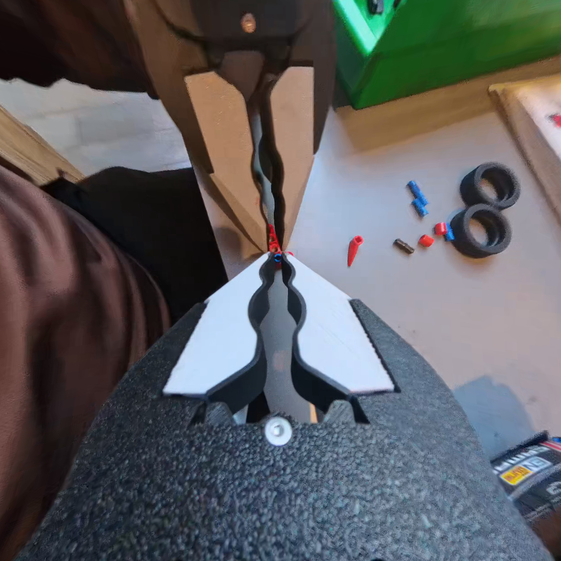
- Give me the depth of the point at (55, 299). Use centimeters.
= 14.7
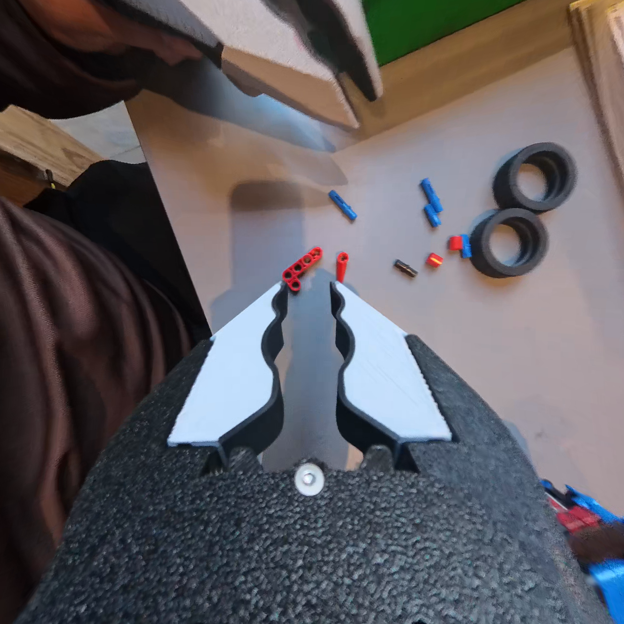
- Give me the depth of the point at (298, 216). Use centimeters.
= 17.7
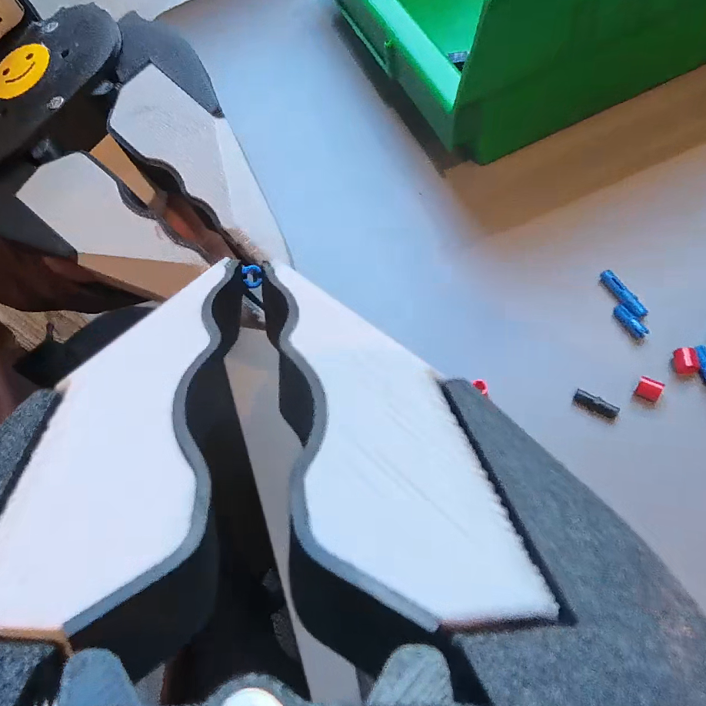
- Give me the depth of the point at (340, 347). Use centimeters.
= 10.6
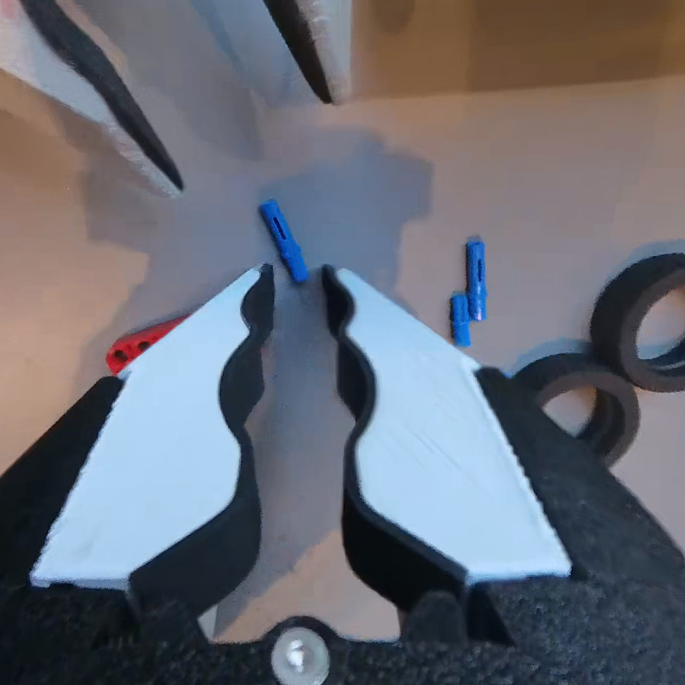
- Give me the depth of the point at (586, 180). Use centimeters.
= 15.7
